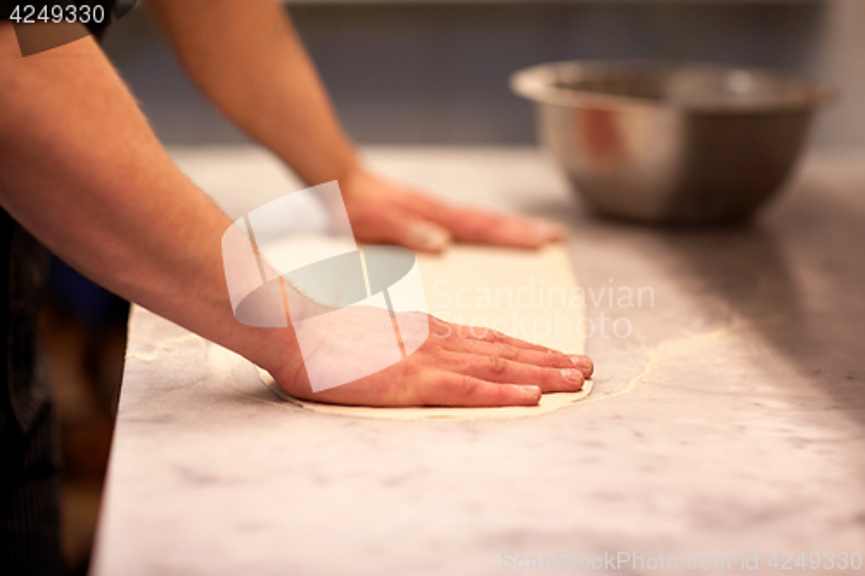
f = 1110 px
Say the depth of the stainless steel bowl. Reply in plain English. Roughly 0.838 meters from the viewpoint.
